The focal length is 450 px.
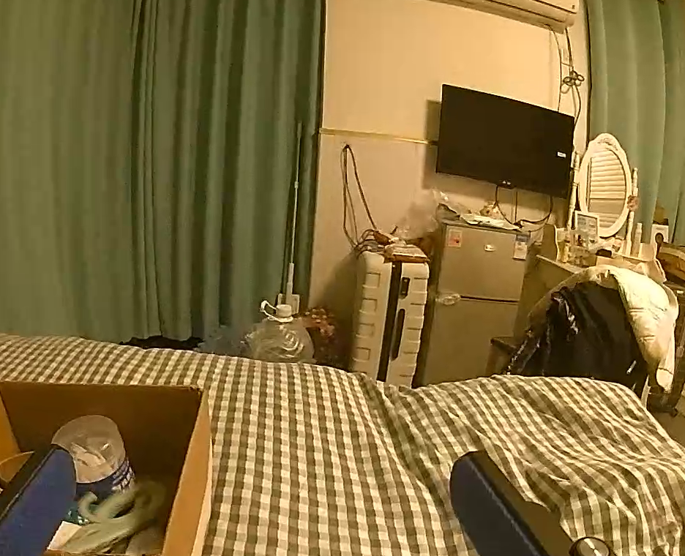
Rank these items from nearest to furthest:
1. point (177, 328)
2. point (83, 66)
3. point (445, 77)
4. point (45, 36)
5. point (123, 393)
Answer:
1. point (123, 393)
2. point (45, 36)
3. point (83, 66)
4. point (445, 77)
5. point (177, 328)

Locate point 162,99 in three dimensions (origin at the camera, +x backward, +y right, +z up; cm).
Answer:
(-202.5, -86.4, 92.4)

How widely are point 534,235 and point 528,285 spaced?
319 mm

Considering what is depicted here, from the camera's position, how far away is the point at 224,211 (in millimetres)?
2181

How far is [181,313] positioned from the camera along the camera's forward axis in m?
2.255

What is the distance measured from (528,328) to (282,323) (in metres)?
0.872

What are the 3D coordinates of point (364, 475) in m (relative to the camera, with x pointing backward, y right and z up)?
(-0.441, 0.028, -0.204)

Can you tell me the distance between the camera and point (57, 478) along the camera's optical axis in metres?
0.084

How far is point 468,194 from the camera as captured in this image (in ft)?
6.988

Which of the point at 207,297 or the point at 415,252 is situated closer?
the point at 415,252

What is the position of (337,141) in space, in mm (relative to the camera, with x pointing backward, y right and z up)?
(-2101, -12, 652)

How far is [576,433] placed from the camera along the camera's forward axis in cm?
50.5

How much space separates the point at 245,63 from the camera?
199.6 centimetres

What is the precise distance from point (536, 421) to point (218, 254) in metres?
1.913

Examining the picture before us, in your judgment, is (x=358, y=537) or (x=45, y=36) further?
(x=45, y=36)

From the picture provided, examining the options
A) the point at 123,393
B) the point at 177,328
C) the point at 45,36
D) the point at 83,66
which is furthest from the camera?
the point at 177,328

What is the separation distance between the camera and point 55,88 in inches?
49.35

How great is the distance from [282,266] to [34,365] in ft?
5.593

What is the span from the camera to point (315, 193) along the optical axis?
7.056 ft

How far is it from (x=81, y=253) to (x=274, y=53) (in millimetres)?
1324

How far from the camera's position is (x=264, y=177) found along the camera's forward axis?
7.103 ft

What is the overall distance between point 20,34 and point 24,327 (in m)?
0.965

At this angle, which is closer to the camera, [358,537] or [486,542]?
[486,542]
